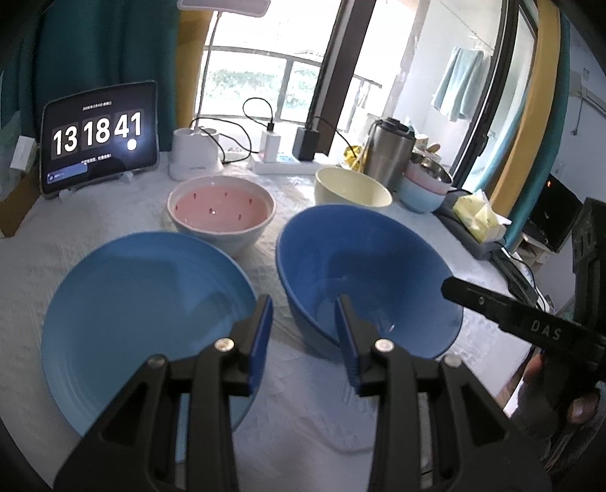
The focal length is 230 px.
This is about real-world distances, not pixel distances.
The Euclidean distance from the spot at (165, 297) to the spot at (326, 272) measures sixteen centimetres.
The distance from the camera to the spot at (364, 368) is seven centimetres.
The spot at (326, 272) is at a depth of twenty-four centimetres.
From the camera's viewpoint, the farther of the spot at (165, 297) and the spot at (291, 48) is the spot at (291, 48).
